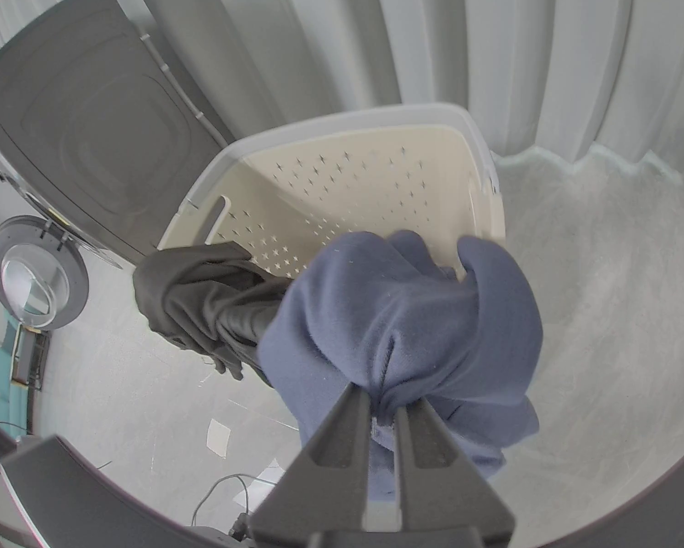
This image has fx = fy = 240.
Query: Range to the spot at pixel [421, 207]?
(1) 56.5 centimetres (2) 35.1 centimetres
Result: 2
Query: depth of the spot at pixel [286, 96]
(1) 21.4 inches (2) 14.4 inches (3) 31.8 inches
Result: 1
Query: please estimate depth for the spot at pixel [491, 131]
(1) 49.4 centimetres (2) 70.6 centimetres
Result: 1
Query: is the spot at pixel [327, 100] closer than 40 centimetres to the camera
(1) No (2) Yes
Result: 1
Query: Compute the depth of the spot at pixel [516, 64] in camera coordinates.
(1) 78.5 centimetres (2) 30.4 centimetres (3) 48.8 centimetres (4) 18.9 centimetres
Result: 2
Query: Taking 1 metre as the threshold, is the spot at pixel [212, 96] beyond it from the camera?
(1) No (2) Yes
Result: 1
